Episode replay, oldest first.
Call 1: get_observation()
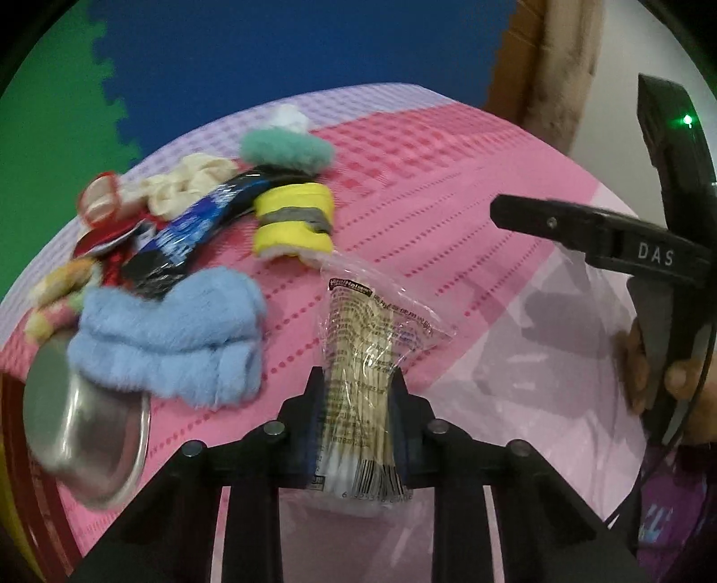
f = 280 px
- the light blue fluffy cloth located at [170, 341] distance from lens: 10.1 centimeters
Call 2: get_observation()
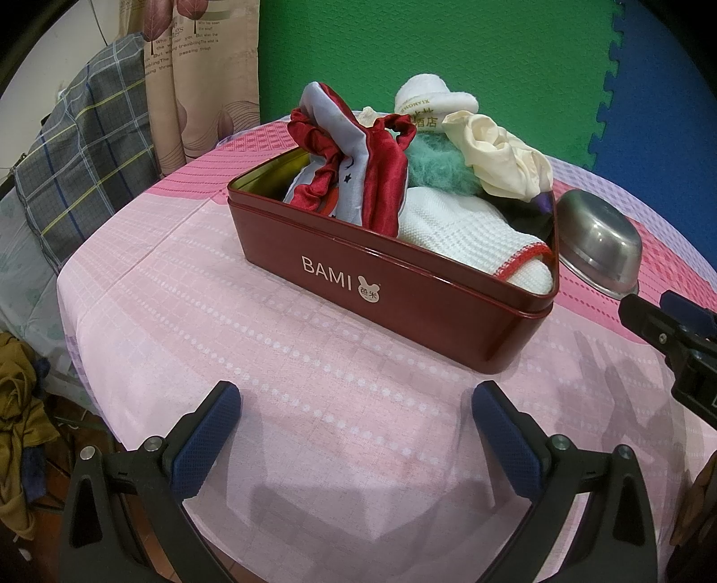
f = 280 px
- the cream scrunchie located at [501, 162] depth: 11.2 centimeters
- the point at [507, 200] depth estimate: 13.7 centimeters
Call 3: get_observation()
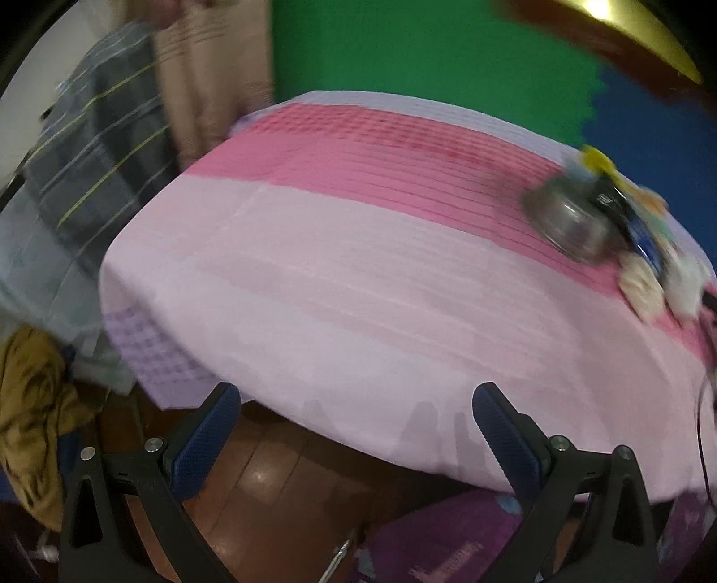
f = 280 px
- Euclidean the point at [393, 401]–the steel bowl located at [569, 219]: 24.4 centimeters
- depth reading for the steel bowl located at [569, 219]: 20.7 centimeters
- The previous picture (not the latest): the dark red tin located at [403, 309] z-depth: 11.6 centimeters
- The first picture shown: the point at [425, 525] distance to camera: 9.2 centimeters
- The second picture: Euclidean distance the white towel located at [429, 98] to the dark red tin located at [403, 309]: 14.8 centimeters
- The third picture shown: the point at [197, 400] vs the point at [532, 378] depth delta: 22.9 centimeters
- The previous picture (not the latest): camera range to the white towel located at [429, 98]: 14.6 centimeters
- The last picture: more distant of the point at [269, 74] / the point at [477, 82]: the point at [269, 74]
